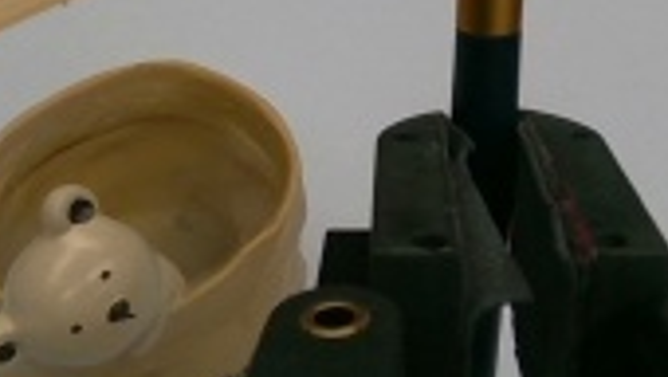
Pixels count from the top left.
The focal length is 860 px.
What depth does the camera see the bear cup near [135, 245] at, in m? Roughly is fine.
Depth: 0.16 m.
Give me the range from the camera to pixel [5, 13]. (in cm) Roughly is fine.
It's 35 cm away.
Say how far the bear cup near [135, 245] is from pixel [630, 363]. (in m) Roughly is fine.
About 0.11 m.
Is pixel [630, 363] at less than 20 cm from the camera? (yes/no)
yes
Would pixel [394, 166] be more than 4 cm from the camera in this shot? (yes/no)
yes
